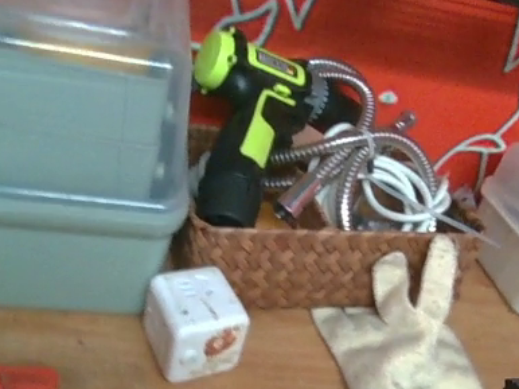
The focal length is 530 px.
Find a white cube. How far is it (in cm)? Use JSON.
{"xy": [195, 316], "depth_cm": 35.0}
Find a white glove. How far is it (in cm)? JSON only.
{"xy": [410, 376], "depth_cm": 39.7}
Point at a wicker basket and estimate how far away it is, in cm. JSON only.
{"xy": [311, 265], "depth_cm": 42.1}
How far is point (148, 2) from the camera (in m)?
0.364
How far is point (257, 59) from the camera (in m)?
0.463
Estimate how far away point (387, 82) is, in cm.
56.4
